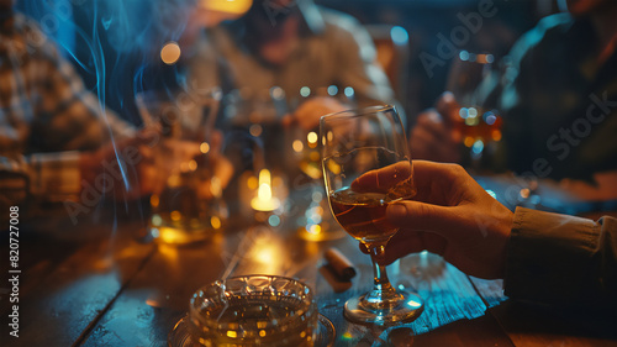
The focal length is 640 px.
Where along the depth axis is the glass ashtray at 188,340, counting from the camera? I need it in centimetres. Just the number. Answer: 45.3
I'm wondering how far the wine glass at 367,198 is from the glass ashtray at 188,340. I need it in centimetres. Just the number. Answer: 16.7
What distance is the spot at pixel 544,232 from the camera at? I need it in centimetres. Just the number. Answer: 49.8
